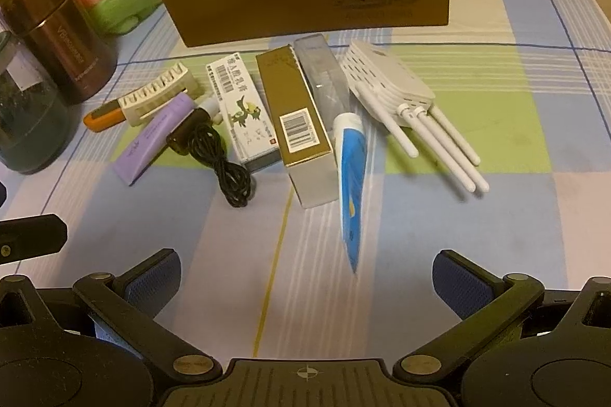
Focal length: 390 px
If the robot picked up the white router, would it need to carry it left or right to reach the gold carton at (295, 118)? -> Left
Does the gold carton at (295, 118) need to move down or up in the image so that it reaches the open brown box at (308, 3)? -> Up
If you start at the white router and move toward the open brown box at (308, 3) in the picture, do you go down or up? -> Up
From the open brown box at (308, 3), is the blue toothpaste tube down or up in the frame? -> Down
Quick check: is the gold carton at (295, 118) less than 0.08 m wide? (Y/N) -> Y
